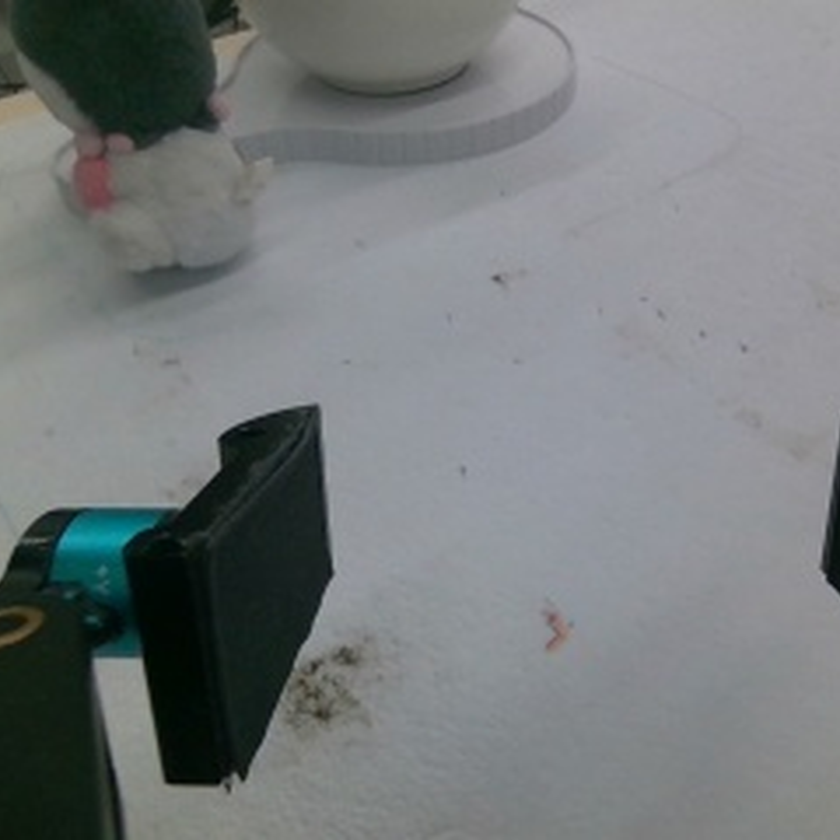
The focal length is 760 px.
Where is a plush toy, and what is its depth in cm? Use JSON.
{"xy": [113, 54], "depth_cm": 22.6}
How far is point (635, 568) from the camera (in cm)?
19.4
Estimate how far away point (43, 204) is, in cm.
30.8
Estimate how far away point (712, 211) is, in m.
0.304
